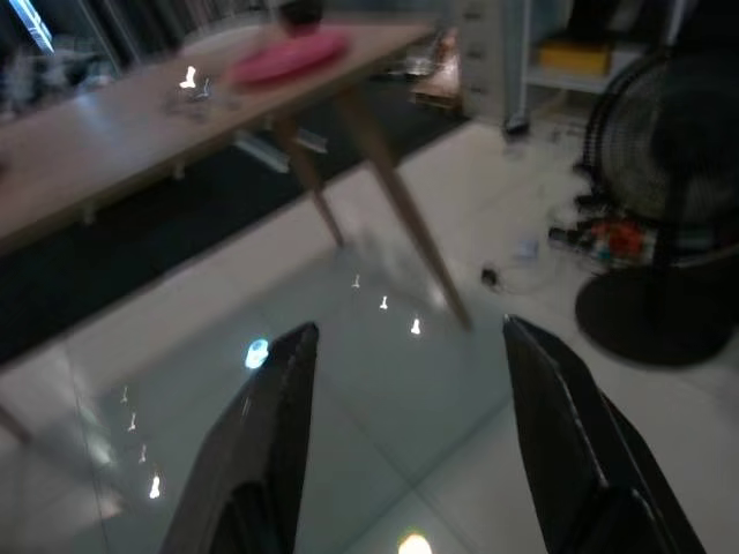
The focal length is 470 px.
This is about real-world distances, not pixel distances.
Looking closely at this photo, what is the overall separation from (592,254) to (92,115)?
112.0cm

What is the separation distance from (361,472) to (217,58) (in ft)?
2.640

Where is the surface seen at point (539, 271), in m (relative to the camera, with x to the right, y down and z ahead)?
(0.419, -0.009, 1.195)

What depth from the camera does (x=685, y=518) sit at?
6.3 cm

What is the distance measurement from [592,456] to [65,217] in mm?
602

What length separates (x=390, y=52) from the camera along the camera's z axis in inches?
26.86

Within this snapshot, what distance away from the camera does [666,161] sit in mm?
770

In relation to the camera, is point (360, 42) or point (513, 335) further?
point (360, 42)

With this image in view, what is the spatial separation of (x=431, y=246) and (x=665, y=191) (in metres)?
0.422

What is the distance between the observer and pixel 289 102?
61.9cm

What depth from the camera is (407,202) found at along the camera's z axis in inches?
35.95

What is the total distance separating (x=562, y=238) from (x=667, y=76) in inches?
21.82

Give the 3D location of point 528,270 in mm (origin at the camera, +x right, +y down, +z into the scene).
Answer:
(394, -12, 1209)

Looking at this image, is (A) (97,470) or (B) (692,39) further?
(A) (97,470)

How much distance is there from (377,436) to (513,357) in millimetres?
897

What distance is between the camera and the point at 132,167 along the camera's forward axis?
0.564 meters

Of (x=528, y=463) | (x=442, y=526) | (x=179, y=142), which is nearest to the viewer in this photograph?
(x=528, y=463)

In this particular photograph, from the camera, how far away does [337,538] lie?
0.832 meters

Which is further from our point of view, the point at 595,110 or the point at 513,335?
the point at 595,110

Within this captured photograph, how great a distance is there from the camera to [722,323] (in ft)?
3.103

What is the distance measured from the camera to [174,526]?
64 millimetres

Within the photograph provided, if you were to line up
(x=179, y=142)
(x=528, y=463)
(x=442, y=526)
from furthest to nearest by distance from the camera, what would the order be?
(x=442, y=526)
(x=179, y=142)
(x=528, y=463)

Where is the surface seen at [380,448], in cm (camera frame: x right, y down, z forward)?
(1.3, 34.3, 93.5)
